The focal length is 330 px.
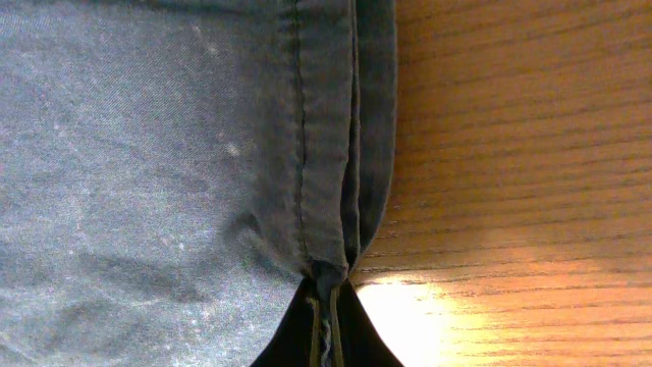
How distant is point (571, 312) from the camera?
0.083 metres

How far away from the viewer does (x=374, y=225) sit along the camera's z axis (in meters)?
0.083

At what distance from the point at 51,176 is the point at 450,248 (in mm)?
112

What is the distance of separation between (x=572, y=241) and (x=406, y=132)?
4.7 centimetres

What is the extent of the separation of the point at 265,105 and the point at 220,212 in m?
0.033

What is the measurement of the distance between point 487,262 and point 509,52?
0.161 ft

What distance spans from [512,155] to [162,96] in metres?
0.084

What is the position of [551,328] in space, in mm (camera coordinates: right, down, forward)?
(60, 38, 86)

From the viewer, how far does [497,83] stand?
0.068 m

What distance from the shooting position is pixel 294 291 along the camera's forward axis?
3.69 inches

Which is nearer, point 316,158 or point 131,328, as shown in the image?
point 316,158

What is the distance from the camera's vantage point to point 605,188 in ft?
0.234

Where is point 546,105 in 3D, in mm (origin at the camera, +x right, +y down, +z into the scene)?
(46, -16, 68)

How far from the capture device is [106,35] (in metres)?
0.078

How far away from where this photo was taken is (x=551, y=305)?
0.273 ft

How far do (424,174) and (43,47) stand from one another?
0.097 m

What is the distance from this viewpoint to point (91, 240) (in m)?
0.100

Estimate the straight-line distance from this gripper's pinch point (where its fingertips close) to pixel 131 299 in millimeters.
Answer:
63

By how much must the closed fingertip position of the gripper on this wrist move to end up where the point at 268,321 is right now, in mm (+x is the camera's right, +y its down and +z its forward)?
(-16, 7, 5)

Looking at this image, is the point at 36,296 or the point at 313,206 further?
the point at 36,296

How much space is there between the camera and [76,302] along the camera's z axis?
0.362ft

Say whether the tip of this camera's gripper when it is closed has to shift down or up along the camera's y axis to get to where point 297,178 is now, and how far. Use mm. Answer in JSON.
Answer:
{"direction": "up", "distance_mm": 36}

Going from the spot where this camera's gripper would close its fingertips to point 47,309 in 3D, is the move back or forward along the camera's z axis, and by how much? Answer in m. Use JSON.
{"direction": "forward", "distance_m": 0.018}

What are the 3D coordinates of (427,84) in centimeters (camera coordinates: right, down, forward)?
(2.2, -2.1, 7.0)

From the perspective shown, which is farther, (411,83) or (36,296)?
(36,296)
